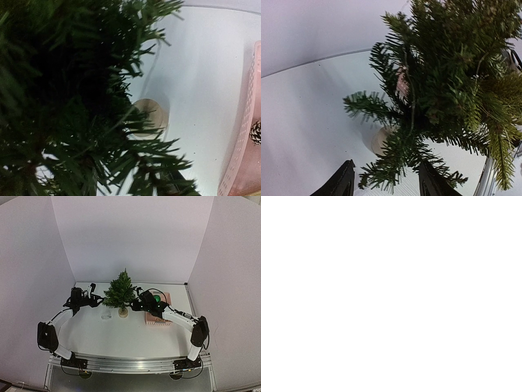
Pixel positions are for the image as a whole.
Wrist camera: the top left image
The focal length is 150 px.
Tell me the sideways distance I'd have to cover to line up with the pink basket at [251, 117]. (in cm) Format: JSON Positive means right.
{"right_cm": 17.5}
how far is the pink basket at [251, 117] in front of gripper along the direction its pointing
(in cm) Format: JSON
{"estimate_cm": 6.8}
